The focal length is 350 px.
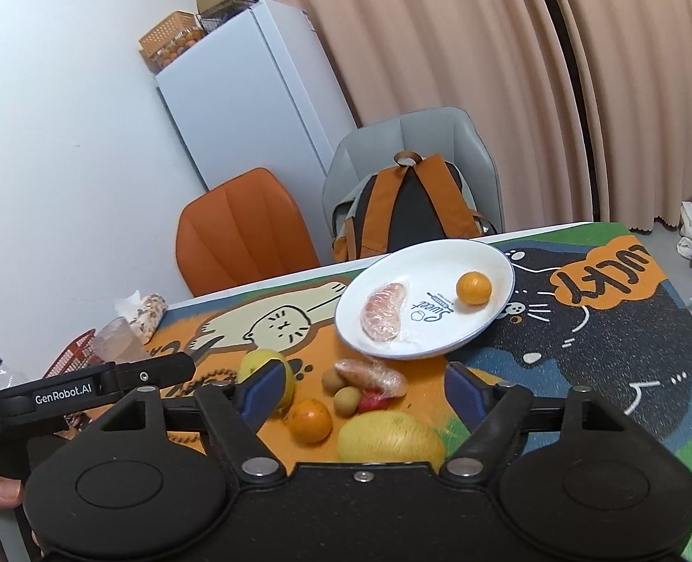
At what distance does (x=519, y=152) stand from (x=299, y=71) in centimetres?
96.0

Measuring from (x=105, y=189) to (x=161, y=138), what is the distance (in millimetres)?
336

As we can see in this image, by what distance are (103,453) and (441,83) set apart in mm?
1529

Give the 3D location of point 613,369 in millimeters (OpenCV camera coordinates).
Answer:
(227, 76, 224)

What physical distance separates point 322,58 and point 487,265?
49.04 inches

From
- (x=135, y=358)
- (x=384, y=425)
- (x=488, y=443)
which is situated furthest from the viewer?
(x=135, y=358)

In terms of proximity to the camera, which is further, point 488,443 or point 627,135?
point 627,135

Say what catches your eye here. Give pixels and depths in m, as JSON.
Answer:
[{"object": "longans", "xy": [344, 400], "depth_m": 0.308}, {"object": "netted yellow fruit", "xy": [391, 439], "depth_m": 0.215}, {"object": "loose orange", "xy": [310, 421], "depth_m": 0.290}, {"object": "desk", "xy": [586, 348], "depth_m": 0.256}, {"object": "white plate", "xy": [489, 255], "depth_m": 0.380}, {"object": "wrapped pomelo segment", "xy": [384, 316], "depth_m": 0.385}]

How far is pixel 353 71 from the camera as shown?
1.29 meters

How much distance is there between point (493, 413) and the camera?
0.08 meters

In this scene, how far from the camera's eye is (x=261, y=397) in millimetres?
111

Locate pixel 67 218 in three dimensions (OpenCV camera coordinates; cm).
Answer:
(-79.2, -17.7, 73.9)

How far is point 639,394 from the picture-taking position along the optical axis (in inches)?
7.58

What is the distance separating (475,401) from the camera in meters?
0.10

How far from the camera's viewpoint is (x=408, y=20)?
3.632 ft

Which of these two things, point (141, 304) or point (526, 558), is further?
point (141, 304)

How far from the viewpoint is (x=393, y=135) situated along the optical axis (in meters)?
0.86

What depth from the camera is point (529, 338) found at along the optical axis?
299 mm
